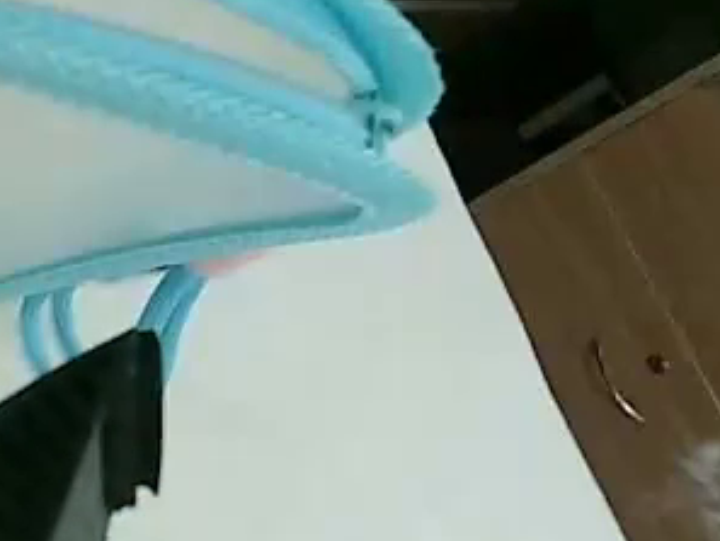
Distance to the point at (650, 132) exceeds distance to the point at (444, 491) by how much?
Approximately 34.6 inches.
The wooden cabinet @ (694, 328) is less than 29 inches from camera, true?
No.
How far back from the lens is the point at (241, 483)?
Maybe 15.0 inches.
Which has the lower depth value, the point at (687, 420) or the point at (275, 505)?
The point at (275, 505) is closer.
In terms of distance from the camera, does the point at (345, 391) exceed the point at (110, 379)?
Yes.
